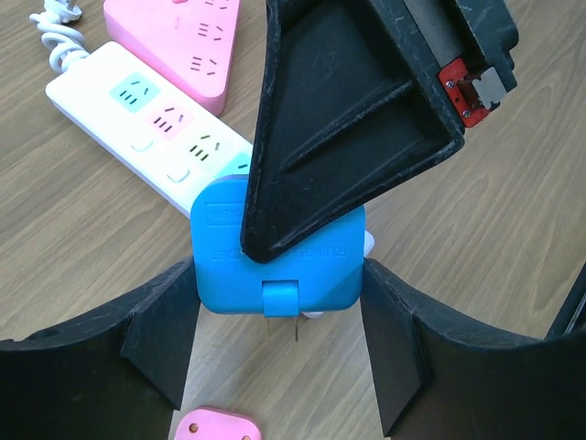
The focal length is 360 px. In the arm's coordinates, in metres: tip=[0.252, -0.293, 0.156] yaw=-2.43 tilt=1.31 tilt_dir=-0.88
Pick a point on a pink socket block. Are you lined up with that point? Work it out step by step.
Pink socket block: pixel (204, 423)
Where the gripper would land if lowered straight down: (281, 264)
Gap right in the image ≈ -0.046 m
Gap up in the image ≈ -0.070 m
Image right, in the arm's axes = (cos(yaw), sin(yaw)) = (cos(-2.43), sin(-2.43)) = (-0.757, -0.653)
Image up, in the arm's axes = (-sin(yaw), cos(yaw)) = (0.653, -0.757)
Move = gap right * image right + gap up * image up = -0.046 * (-0.757, -0.653) + (-0.070) * (0.653, -0.757) = (-0.011, 0.083) m
New position = tip + move = (0.252, -0.293) + (-0.011, 0.083) = (0.241, -0.210) m
Distance to move = sqrt((-0.011)^2 + 0.083^2) = 0.084 m
Lined up (within 0.02 m)? 0.084 >= 0.02, so no
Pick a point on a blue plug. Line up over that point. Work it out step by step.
Blue plug: pixel (316, 277)
Where the gripper would land if lowered straight down: (281, 264)
Gap right in the image ≈ 0.013 m
Gap up in the image ≈ -0.010 m
Image right, in the arm's axes = (cos(yaw), sin(yaw)) = (cos(-2.43), sin(-2.43)) = (-0.757, -0.653)
Image up, in the arm's axes = (-sin(yaw), cos(yaw)) = (0.653, -0.757)
Move = gap right * image right + gap up * image up = 0.013 * (-0.757, -0.653) + (-0.010) * (0.653, -0.757) = (-0.016, -0.001) m
New position = tip + move = (0.252, -0.293) + (-0.016, -0.001) = (0.236, -0.294) m
Distance to move = sqrt((-0.016)^2 + (-0.001)^2) = 0.016 m
Lined up before moving (within 0.02 m)? 0.016 < 0.02, so yes
